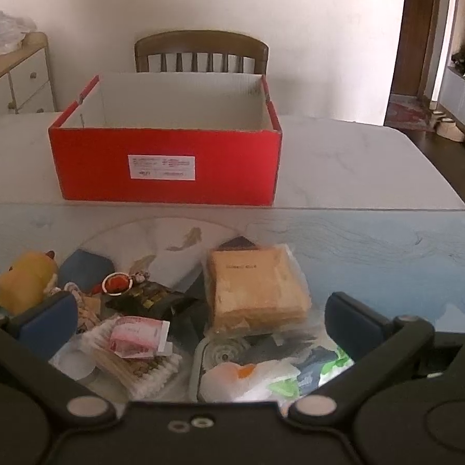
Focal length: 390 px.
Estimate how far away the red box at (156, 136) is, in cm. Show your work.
Actual size ~ 27.5 cm
Opposite edges: (48, 133), (281, 140)
Size in the image = sqrt((281 - 48)**2 + (140 - 133)**2) = 233 px
Depth = focal length * actual size / size in the image = 390 * 27.5 / 233 = 46.0 cm
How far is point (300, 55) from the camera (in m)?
1.26
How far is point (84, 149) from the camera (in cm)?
45.0
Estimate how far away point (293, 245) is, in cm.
43.2
